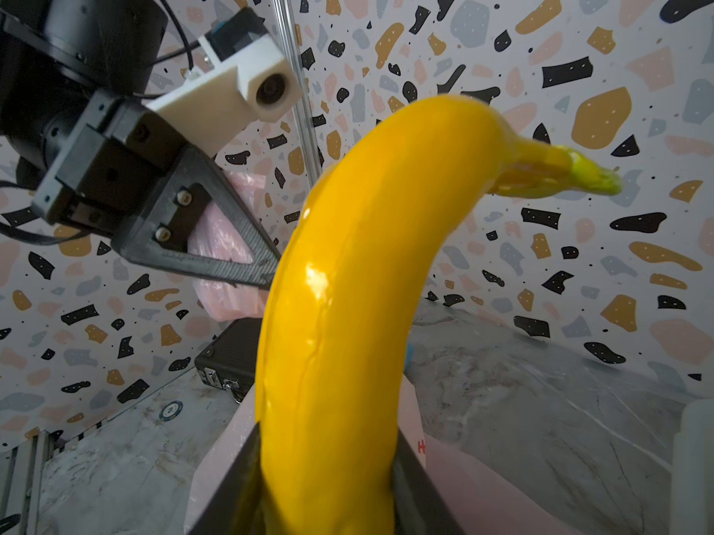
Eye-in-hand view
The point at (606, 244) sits 0.459 m from the camera.
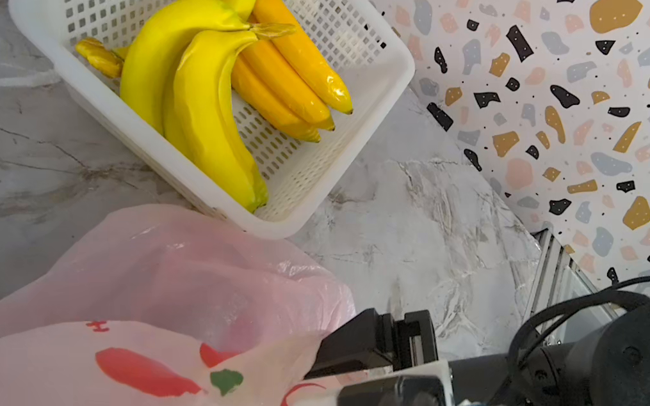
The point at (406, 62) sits 0.555 m from the camera.
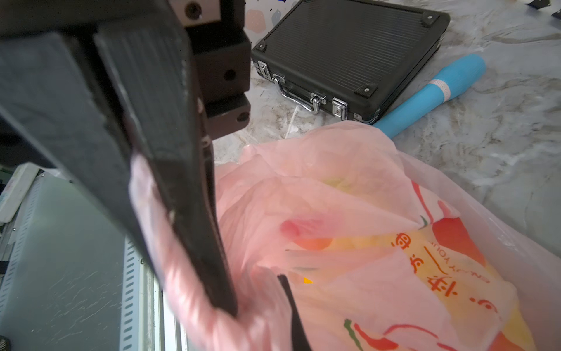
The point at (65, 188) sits 0.549 m from the camera.
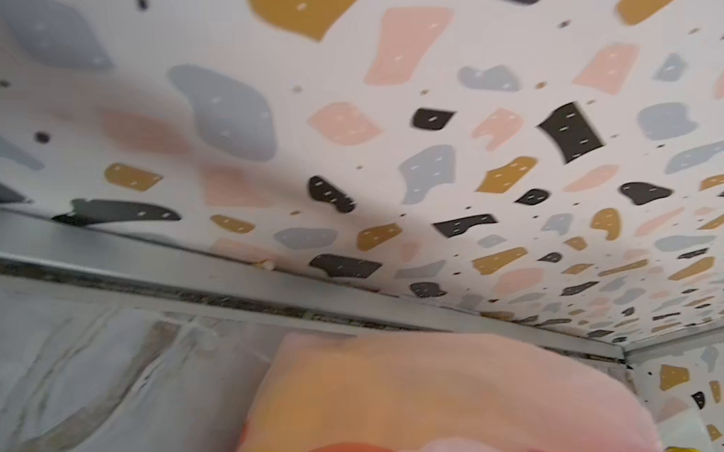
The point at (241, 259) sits 0.325 m from the camera.
